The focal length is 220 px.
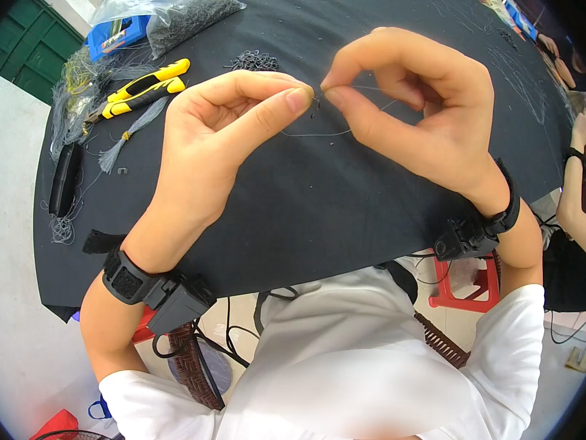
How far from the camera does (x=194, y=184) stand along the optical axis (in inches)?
4.04

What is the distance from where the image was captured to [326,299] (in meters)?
0.298

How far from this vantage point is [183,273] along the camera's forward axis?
0.587 ft

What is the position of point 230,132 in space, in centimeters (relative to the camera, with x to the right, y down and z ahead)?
(-2.9, -4.1, 9.6)

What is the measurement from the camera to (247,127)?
0.097 m

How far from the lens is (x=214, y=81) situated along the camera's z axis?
0.337 feet

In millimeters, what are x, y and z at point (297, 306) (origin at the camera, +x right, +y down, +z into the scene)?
(8, 125, 310)

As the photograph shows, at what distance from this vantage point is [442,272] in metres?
0.776

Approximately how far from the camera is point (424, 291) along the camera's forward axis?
2.950ft

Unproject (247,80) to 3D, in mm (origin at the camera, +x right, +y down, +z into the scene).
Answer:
(-24, -76, 102)

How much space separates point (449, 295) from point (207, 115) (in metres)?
1.011

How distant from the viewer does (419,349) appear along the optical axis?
0.184m

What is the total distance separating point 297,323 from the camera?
286mm
